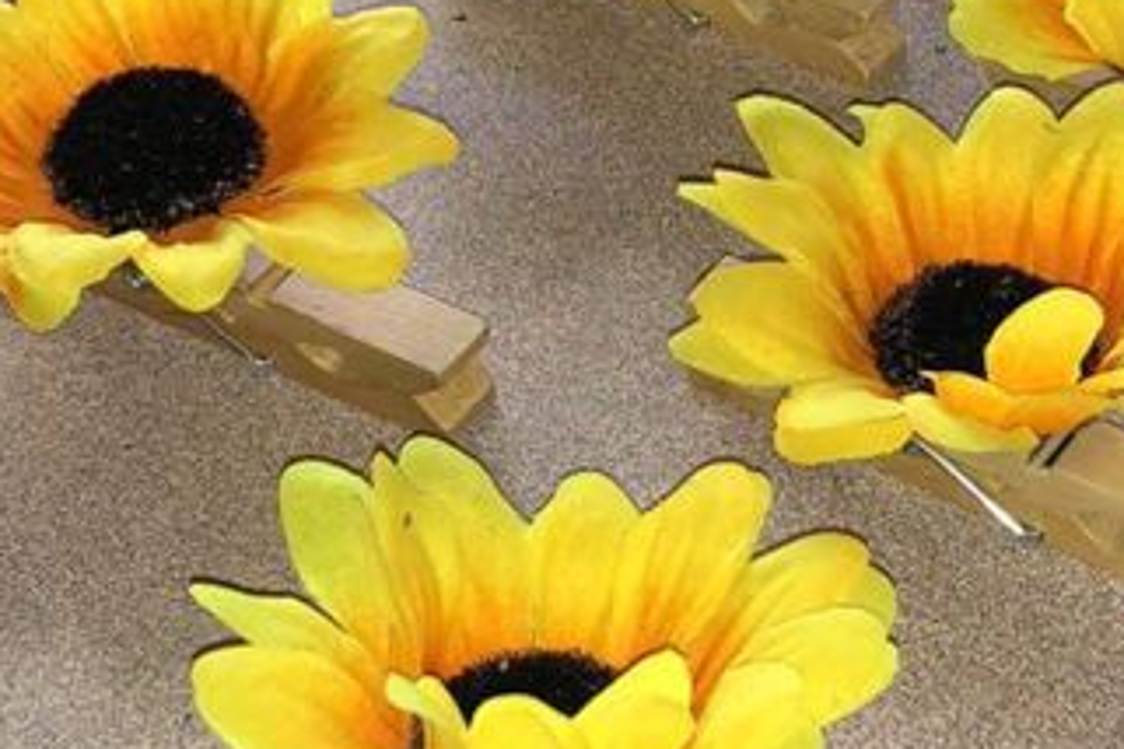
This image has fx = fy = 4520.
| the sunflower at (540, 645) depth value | 46.4 centimetres |
